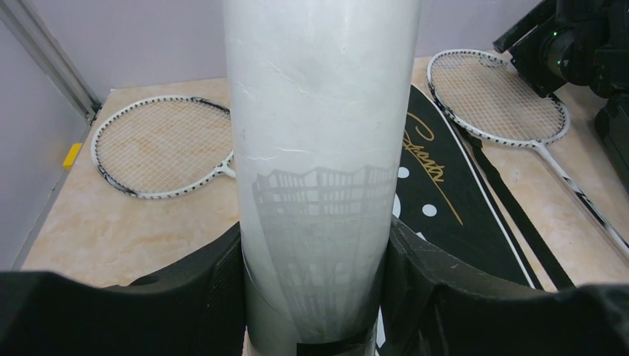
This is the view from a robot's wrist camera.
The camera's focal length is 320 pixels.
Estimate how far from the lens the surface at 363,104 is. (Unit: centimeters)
8.1 cm
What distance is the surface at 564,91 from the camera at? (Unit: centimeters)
50.9 cm
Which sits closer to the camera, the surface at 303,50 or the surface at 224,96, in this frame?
the surface at 303,50
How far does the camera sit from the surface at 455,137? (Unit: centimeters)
43.0 cm
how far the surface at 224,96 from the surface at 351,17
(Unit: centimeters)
51.7 cm
